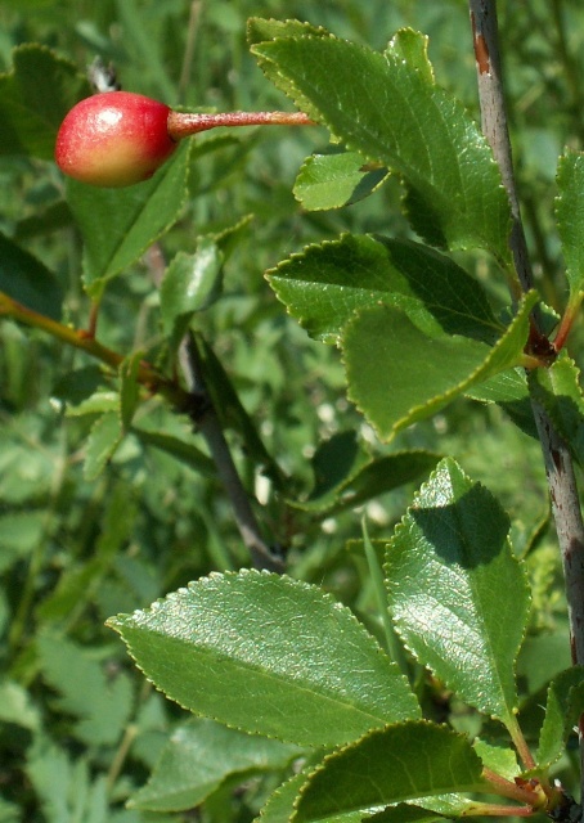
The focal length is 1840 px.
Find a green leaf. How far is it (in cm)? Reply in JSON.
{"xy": [268, 659], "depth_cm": 17.4}
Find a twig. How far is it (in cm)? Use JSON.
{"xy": [224, 461], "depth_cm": 24.0}
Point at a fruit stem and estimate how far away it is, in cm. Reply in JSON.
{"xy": [230, 118], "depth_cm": 17.0}
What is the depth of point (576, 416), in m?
0.16
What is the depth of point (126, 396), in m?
0.22
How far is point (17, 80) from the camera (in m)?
0.23
